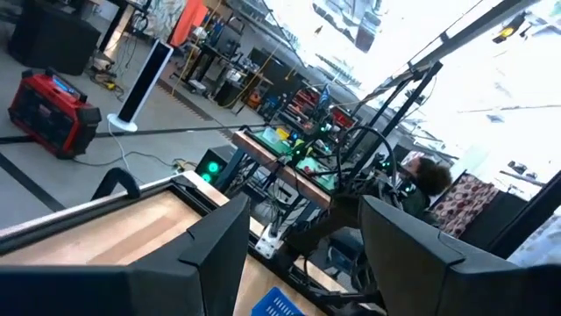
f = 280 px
**Relative to the camera, is the spot at pixel (486, 147) farther off than the spot at pixel (534, 34)?**
yes

**what depth is the spot at pixel (235, 235) at**
0.08 meters

**Now find how far the spot at pixel (534, 34) is from the spot at pixel (194, 137).**
3.71 meters

